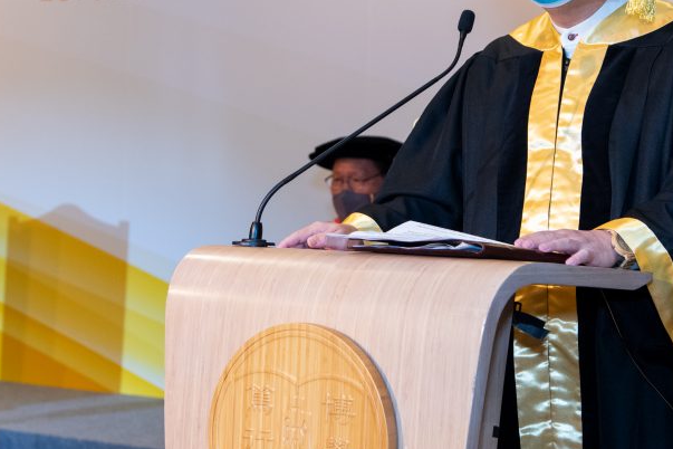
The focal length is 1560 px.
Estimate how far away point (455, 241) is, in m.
1.834
